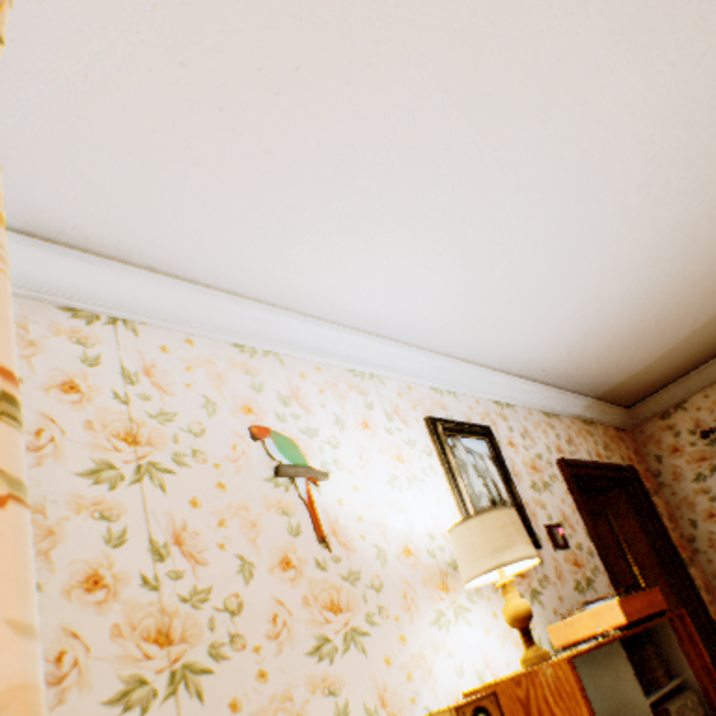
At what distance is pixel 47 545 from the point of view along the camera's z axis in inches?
82.3

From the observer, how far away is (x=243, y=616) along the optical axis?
7.71 feet

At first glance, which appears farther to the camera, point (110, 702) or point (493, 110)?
point (493, 110)

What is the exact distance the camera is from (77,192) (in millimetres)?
2606

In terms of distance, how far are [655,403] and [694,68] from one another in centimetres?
454

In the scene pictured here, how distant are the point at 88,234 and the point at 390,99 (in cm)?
140

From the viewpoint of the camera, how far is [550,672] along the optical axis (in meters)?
2.42

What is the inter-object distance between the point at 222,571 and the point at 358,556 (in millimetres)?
757

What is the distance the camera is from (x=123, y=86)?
2312 millimetres

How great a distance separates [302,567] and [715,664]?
15.1 ft

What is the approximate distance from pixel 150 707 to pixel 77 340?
150 cm

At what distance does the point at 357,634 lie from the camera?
8.61 feet

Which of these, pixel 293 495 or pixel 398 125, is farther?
pixel 293 495

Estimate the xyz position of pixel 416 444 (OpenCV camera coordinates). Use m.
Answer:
(0.39, 0.58, 3.80)

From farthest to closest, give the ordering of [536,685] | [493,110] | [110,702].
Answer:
[493,110]
[536,685]
[110,702]

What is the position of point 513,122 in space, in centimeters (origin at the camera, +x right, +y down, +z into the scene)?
(74, -107, 286)

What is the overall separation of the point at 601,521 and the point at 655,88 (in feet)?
14.3

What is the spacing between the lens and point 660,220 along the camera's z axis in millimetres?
3816

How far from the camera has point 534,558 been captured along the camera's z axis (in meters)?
2.86

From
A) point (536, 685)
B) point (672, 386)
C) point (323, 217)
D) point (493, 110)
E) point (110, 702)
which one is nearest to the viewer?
point (110, 702)

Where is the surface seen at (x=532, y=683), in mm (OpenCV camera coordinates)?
(792, 1480, 2470)

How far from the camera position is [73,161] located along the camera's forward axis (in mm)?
2494

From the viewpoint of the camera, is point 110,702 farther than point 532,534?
No
